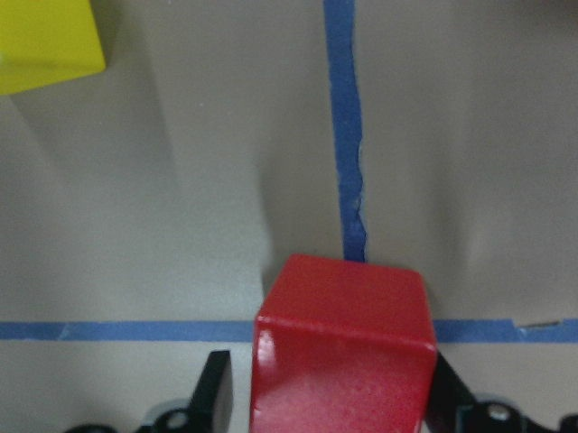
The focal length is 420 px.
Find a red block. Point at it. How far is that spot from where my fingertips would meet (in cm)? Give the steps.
Where the fingertips would meet: pixel (321, 367), depth ≈ 16.0 cm
Red block: pixel (340, 348), depth ≈ 11.5 cm
Ahead = object depth − fingertip depth = 11.5 − 16.0 = -4.5 cm
Right of the fingertips ≈ 0.2 cm
Down from the fingertips ≈ -2.1 cm
Total distance = √(ahead² + right² + down²) = √((-4.5)² + 0.2² + (-2.1)²) = 5.0 cm
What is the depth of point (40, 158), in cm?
17.3
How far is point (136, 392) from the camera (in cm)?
19.9
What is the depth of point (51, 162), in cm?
17.3
